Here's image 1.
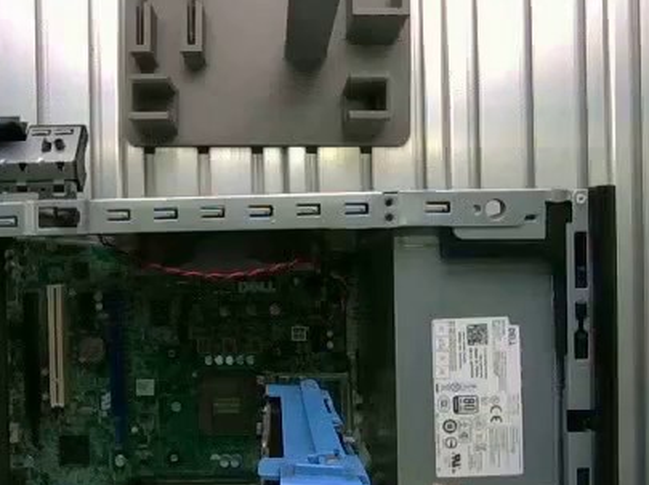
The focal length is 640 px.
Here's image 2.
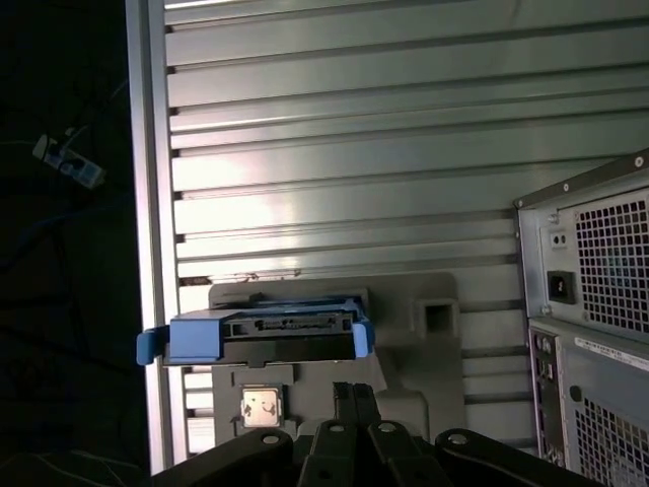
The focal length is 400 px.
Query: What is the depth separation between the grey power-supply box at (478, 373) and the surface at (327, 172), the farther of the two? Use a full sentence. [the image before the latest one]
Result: The front-to-back separation from the grey power-supply box at (478, 373) back to the surface at (327, 172) is 16 cm.
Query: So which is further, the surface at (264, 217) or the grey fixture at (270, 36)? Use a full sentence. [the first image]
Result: Between the surface at (264, 217) and the grey fixture at (270, 36), the greater distance from the camera belongs to the grey fixture at (270, 36).
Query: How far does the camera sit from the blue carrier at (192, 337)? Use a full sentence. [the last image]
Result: Measured from the camera, the blue carrier at (192, 337) is 20 cm away.
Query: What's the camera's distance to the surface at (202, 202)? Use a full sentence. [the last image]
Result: Seen from the camera, the surface at (202, 202) lies at a depth of 37 cm.
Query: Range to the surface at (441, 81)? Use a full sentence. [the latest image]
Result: The image puts the surface at (441, 81) at a depth of 36 cm.
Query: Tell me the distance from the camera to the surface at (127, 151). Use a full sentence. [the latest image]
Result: The surface at (127, 151) lies at roughly 123 cm from the camera.
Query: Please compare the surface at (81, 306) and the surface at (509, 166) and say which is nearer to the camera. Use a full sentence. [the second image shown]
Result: Of the surface at (509, 166) and the surface at (81, 306), the one nearer the lens is the surface at (509, 166).
